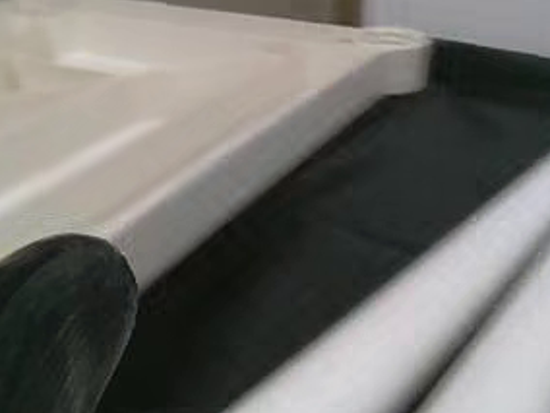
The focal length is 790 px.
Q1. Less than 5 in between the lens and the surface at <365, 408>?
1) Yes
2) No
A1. 2

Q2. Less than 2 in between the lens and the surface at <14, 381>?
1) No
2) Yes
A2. 1

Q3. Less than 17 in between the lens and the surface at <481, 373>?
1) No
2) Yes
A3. 2

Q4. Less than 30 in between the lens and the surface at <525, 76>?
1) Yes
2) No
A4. 1

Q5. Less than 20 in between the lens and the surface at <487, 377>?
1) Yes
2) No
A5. 1

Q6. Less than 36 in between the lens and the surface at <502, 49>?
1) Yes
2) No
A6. 1

